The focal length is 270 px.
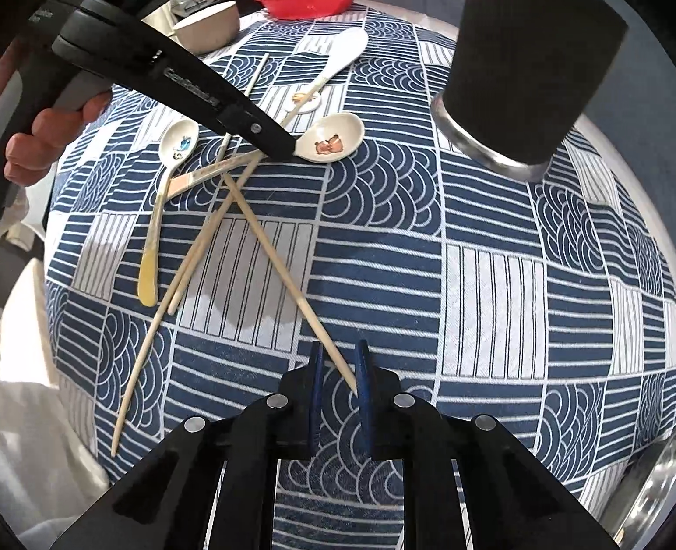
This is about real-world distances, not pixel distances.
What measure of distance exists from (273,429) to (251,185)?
145 mm

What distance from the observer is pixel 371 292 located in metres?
0.137

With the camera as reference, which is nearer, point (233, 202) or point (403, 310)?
point (403, 310)

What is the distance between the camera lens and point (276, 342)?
0.131 metres

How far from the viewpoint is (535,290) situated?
13.1cm

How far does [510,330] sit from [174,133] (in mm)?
287

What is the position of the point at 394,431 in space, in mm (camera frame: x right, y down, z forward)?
(17, 45, 68)

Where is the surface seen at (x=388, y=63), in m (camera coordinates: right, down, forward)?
(0.052, -0.215, 0.209)

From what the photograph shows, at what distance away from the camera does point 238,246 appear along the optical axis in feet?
0.490

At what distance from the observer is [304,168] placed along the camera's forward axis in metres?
0.164

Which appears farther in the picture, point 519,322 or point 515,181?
point 515,181

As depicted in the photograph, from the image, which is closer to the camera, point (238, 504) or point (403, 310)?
point (238, 504)

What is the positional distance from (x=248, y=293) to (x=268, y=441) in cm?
9.1

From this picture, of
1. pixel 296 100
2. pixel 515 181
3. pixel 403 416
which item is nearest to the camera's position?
pixel 403 416

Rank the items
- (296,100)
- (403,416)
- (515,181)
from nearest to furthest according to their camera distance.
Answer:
(403,416) → (515,181) → (296,100)

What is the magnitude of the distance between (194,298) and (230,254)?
3.4 cm

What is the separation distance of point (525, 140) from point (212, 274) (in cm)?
21.8

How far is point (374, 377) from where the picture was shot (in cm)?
9.3

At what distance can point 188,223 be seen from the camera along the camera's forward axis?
15.8 centimetres

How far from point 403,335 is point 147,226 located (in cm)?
18.8

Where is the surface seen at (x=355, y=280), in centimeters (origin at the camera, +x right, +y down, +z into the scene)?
(0.9, 0.3, 13.9)

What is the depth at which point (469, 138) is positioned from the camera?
0.158m

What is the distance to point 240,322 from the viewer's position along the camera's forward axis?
0.135 metres
